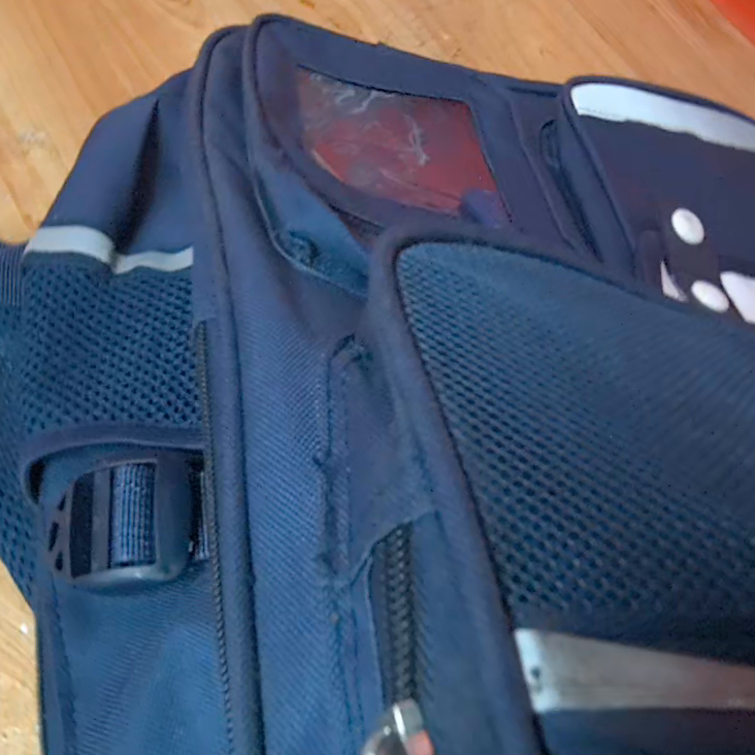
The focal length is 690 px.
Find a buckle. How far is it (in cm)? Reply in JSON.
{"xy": [125, 534], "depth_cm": 18.9}
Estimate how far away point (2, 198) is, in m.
0.307
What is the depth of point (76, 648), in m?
0.198
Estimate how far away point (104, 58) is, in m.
0.353
